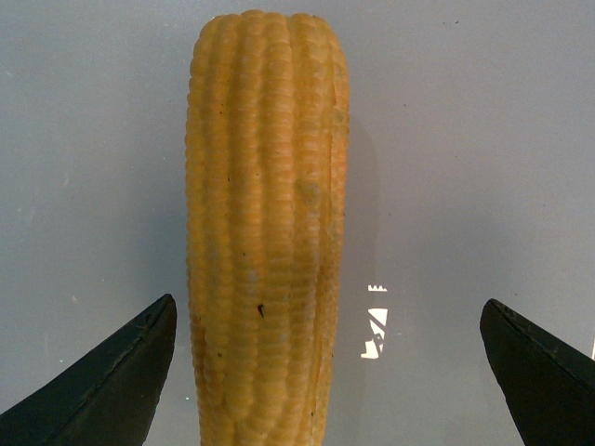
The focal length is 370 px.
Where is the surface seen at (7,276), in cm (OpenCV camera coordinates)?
(-12.6, 2.1, 15.9)

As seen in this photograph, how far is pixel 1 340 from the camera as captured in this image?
160 millimetres

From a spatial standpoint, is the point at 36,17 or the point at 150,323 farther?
the point at 36,17

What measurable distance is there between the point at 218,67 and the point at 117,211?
0.289 ft

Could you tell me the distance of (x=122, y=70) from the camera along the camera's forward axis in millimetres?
154

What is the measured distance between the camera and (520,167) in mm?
147

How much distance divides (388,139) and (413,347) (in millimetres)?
85

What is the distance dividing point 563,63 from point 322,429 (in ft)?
0.54

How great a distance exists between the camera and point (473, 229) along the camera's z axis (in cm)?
14.8

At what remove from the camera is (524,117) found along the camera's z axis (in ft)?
0.48

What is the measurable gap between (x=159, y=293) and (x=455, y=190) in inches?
5.09

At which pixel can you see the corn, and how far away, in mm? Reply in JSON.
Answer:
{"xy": [265, 232], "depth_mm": 97}

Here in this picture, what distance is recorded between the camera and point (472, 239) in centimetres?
14.8

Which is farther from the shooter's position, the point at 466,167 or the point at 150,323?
the point at 466,167

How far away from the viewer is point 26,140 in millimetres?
157

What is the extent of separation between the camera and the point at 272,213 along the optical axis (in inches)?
3.84

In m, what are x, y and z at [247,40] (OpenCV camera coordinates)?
(-0.013, -0.050, 0.097)
